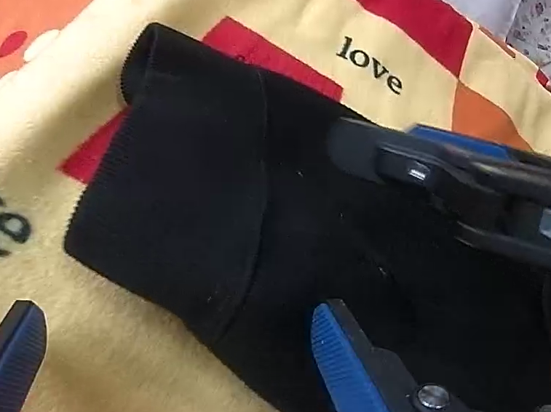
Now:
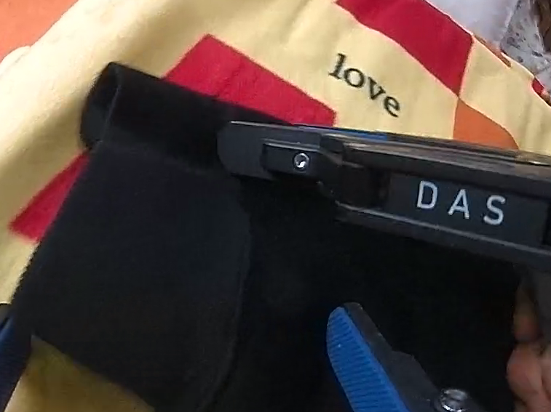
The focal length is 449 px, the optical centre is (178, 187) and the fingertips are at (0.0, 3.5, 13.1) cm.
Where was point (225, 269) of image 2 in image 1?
[249, 204]
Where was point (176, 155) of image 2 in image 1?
[206, 112]
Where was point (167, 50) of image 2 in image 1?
[191, 30]
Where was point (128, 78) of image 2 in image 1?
[165, 41]
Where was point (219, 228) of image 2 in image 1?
[243, 172]
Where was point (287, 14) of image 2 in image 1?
[298, 0]
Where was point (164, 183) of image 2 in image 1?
[194, 136]
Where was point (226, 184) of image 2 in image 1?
[251, 137]
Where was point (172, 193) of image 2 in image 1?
[203, 141]
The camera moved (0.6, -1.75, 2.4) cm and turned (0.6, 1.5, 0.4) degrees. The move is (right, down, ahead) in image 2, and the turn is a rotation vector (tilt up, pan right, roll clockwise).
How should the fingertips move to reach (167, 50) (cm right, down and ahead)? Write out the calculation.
Match in image 1: (191, 30)
Lens distortion: too large to triangulate
Depth by eye ≈ 21.6 cm
Right of the camera ≈ -0.6 cm
Down from the camera ≈ -6.8 cm
Offset = (right, down, depth) - fingertips = (-0.6, -6.8, 21.6) - (0.0, 3.5, 13.1) = (-0.6, -10.3, 8.5) cm
Would closing now pinch that exact spot? no
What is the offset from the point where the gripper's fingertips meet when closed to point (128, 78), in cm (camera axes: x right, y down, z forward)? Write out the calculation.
Match in image 1: (165, 41)
Lens distortion: too large to triangulate
Depth by eye ≈ 15.4 cm
Right of the camera ≈ -1.8 cm
Down from the camera ≈ -3.9 cm
Offset = (right, down, depth) - fingertips = (-1.8, -3.9, 15.4) - (0.0, 3.5, 13.1) = (-1.8, -7.4, 2.3) cm
Would closing now pinch that exact spot? no
